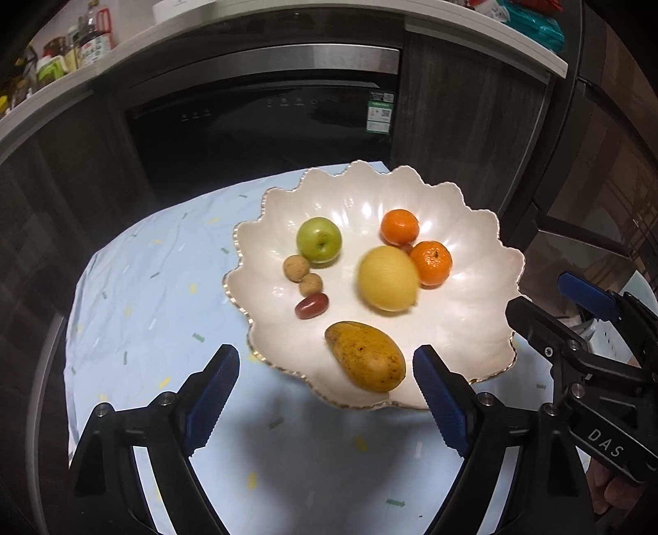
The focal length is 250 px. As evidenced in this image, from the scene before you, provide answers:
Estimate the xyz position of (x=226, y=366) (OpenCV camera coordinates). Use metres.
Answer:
(-0.042, 0.036, 0.096)

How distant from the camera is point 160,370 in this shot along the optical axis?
20.2 cm

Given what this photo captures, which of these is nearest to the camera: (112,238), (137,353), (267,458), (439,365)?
(439,365)

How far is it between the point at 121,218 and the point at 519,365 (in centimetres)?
81.1

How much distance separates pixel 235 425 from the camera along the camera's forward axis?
0.592 ft

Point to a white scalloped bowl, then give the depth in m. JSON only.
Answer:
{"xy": [464, 329], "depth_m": 0.217}

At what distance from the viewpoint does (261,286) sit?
22.5 centimetres

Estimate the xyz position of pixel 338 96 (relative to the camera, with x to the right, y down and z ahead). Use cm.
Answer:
(2.2, -32.5, 36.4)

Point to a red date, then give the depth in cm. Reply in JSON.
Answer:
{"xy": [311, 305], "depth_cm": 22.8}

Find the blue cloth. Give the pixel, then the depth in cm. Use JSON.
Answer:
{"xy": [144, 296], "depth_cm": 25.2}

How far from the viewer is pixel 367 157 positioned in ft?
1.531

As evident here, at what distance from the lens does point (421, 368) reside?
10.1 centimetres

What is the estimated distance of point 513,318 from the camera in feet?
0.351

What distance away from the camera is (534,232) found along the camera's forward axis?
1.370ft

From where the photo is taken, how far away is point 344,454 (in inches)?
6.62

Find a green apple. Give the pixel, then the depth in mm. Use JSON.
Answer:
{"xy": [318, 240], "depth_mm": 247}

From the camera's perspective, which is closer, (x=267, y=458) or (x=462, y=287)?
(x=267, y=458)

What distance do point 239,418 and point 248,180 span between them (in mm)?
498

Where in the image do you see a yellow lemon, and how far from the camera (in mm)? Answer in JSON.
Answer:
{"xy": [389, 277], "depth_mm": 204}

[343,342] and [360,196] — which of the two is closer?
[343,342]

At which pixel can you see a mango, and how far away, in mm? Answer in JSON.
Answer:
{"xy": [365, 356], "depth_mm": 164}

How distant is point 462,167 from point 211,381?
22.46 inches

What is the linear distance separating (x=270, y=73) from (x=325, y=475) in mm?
552
